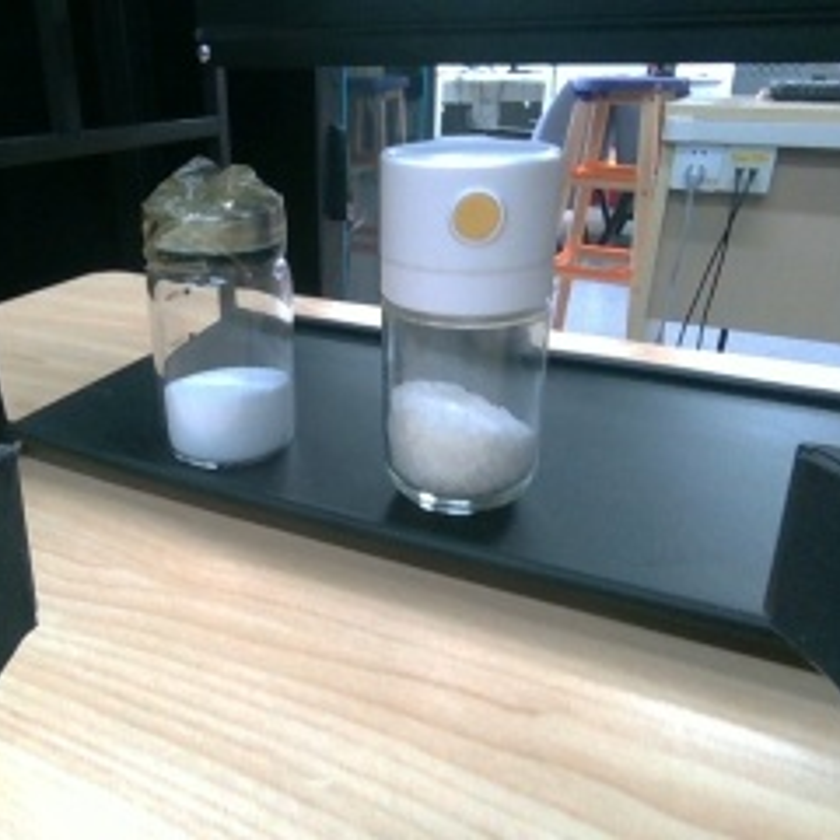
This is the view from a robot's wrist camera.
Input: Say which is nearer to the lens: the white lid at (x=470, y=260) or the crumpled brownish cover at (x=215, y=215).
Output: white lid
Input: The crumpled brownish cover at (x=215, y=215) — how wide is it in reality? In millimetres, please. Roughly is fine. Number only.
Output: 52
